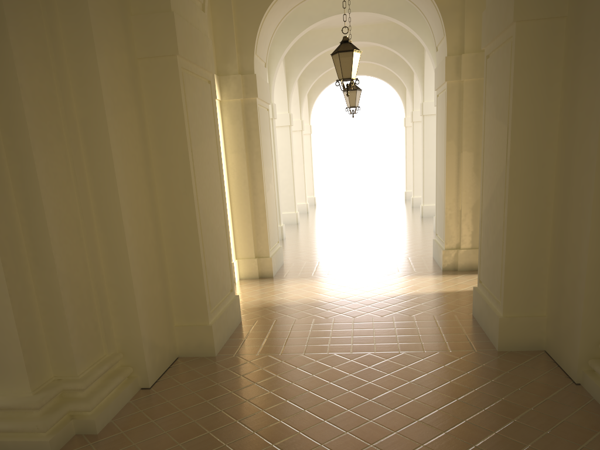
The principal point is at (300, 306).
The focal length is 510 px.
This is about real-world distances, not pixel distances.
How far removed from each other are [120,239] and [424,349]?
12.4ft

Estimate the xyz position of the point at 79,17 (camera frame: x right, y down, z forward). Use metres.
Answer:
(-2.05, -2.68, 4.77)

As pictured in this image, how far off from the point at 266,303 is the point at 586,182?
5387 millimetres

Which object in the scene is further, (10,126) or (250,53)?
(250,53)

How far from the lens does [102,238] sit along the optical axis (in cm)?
535

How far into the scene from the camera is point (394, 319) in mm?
7637

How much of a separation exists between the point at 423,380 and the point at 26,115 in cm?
453

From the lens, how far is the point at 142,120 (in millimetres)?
5819

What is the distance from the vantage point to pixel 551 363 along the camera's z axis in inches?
226

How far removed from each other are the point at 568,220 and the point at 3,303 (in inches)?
215

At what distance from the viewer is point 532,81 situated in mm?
5363

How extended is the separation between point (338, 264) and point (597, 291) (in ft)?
23.5

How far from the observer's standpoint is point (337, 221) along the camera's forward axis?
63.8 feet

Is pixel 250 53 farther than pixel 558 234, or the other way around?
pixel 250 53

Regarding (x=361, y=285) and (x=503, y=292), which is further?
(x=361, y=285)

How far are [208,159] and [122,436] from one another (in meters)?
3.74

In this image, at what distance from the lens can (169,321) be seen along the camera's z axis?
21.1 ft

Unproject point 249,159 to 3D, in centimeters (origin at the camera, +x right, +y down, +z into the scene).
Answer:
(-101, -297, 1032)

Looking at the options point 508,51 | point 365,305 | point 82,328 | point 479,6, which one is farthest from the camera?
point 479,6

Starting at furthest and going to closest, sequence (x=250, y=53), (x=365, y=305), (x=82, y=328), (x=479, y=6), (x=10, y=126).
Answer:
(x=250, y=53)
(x=479, y=6)
(x=365, y=305)
(x=82, y=328)
(x=10, y=126)

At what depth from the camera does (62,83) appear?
4801 mm

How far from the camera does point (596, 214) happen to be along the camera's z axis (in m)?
4.72

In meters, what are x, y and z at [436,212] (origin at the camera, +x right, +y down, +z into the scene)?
(3.04, -2.10, 11.46)
